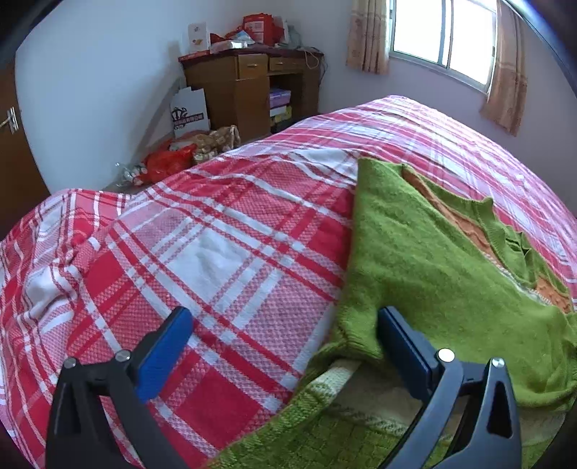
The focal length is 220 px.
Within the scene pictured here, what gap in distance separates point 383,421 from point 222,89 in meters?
1.58

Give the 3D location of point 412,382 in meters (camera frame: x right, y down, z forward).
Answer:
(0.050, 0.052, 0.062)

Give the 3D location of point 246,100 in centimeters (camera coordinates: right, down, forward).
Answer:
(-23.0, -94.4, 119.3)

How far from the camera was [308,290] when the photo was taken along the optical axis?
12.0 centimetres

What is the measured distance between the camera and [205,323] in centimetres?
10.7

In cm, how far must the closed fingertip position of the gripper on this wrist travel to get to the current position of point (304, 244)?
4.0

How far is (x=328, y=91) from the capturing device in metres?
1.74

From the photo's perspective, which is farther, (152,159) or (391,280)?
(152,159)

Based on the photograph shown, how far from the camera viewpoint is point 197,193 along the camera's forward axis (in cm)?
18.9

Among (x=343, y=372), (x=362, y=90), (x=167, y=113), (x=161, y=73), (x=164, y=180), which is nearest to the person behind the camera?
(x=343, y=372)

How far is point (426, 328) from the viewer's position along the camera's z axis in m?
0.09

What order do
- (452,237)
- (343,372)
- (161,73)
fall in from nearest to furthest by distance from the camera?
(343,372) < (452,237) < (161,73)

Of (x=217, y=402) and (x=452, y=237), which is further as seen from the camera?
(x=452, y=237)

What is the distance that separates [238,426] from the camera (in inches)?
2.95

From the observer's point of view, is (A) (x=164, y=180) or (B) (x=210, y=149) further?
(B) (x=210, y=149)

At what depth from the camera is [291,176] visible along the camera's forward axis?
0.627 feet

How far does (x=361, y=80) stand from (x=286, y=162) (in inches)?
80.61

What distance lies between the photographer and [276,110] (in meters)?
1.53

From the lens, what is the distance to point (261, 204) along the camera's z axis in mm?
168

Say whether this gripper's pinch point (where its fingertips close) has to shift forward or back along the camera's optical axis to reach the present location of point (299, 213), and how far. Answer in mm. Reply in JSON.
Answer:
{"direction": "forward", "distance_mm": 29}

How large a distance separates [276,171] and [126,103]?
155.3 cm

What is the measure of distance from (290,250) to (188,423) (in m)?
0.12

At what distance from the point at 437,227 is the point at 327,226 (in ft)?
0.28

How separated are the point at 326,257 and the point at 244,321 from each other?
0.06 m

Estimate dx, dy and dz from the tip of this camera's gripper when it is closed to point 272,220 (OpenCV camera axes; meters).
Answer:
(-0.006, -0.053, 0.025)

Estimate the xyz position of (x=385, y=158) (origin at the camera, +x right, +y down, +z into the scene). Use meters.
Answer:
(0.126, -0.106, 0.232)

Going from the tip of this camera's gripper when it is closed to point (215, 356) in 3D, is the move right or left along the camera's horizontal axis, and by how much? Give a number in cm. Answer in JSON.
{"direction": "left", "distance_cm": 3.3}
